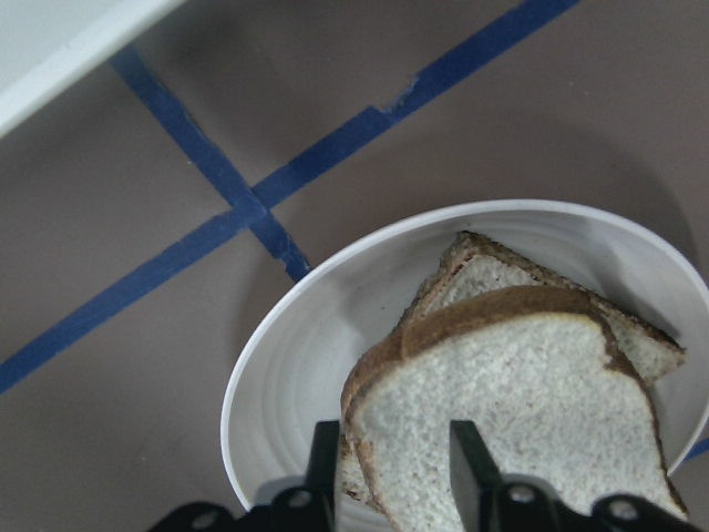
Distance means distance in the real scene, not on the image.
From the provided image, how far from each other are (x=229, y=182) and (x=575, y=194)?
12.3 centimetres

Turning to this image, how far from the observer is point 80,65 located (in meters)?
0.146

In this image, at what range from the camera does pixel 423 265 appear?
0.625 ft

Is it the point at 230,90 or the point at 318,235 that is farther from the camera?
the point at 318,235

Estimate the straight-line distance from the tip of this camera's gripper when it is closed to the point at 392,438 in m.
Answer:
0.010

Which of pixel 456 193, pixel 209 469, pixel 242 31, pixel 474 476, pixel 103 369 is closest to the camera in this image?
pixel 474 476

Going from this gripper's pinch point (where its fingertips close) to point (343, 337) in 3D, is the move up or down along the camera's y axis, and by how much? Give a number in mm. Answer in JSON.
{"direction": "up", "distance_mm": 30}

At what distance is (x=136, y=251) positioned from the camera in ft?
0.602

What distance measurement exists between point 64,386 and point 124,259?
67 millimetres

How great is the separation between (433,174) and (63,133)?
121 mm

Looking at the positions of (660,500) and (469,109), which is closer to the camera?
(469,109)

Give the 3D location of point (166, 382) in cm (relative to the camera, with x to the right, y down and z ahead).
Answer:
(-7.8, 4.8, 21.3)

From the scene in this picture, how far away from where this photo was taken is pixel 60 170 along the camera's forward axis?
6.58 inches

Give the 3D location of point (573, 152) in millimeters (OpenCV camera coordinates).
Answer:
(75, -40, 179)

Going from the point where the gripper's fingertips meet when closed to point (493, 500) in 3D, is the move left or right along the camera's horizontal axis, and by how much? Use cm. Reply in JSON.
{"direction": "right", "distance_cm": 1.8}

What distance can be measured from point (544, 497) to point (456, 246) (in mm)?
87

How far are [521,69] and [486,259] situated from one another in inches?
2.44

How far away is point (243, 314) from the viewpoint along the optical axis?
20.0 cm

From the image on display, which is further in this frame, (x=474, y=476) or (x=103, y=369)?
(x=103, y=369)

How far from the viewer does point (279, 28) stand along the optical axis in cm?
15.3

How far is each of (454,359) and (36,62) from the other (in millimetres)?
152

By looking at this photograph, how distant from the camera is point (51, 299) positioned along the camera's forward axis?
190 millimetres

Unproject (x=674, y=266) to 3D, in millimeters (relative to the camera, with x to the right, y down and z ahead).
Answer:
(107, 0, 174)

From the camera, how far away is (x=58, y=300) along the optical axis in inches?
7.48

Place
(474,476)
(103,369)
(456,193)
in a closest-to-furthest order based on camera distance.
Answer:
(474,476) → (456,193) → (103,369)

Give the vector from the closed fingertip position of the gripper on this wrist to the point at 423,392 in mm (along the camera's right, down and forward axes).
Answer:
(10, -17, 4)

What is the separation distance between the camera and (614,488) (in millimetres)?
187
